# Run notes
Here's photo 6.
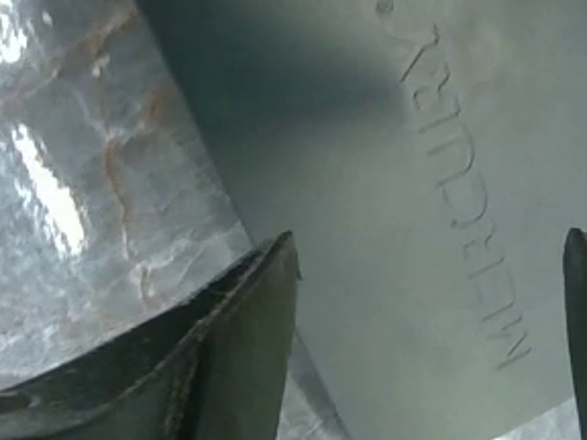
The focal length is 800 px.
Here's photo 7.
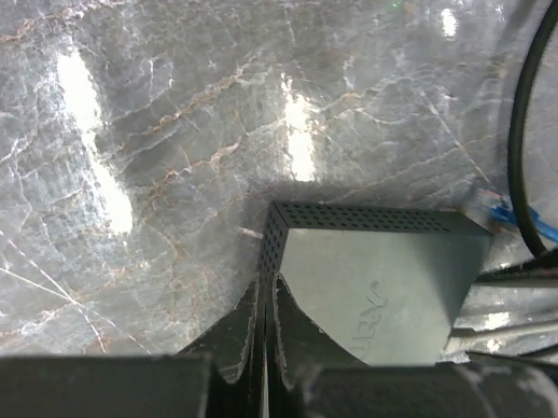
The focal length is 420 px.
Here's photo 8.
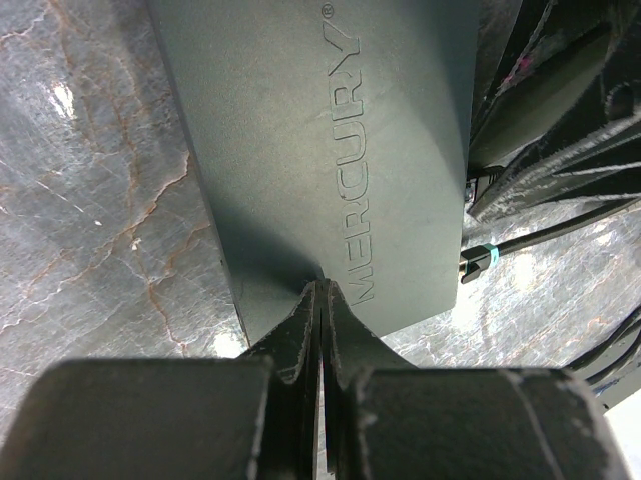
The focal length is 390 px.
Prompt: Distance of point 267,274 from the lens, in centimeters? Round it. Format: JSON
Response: {"result_cm": 14}

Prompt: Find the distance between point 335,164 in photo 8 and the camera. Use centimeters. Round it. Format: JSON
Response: {"result_cm": 13}

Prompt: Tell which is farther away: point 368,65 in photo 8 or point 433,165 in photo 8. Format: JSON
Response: {"result": "point 433,165 in photo 8"}

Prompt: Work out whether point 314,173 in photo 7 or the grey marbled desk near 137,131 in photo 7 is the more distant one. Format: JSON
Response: {"result": "point 314,173 in photo 7"}

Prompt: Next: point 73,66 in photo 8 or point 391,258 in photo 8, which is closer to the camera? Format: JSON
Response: {"result": "point 73,66 in photo 8"}

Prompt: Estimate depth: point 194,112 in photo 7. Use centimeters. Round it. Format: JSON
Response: {"result_cm": 15}

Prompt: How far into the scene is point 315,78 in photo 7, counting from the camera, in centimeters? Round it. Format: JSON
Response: {"result_cm": 16}

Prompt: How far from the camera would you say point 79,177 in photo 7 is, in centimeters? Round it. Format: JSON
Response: {"result_cm": 15}

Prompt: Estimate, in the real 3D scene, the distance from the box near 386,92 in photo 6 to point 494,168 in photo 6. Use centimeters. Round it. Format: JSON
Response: {"result_cm": 4}

